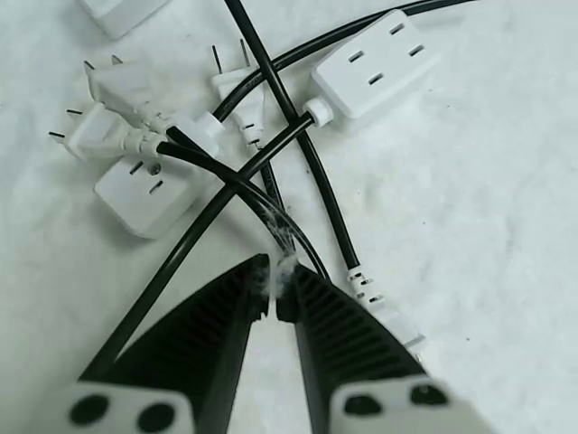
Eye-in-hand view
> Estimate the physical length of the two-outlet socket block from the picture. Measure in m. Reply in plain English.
About 0.05 m, I think.
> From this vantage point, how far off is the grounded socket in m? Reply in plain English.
Around 0.17 m.
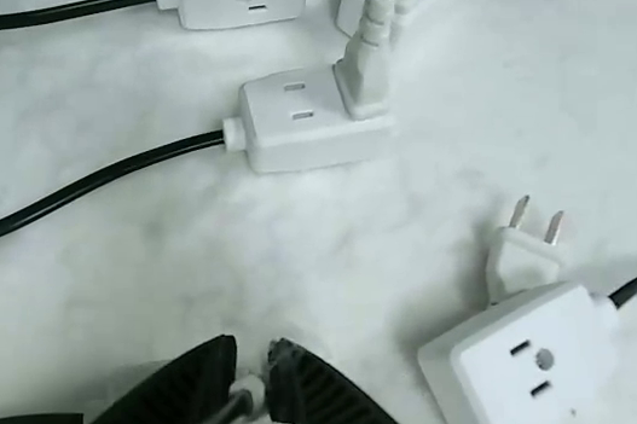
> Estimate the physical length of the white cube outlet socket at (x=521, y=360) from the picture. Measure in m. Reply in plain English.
About 0.06 m, I think.
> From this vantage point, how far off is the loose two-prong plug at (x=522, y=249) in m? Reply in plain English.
Around 0.18 m.
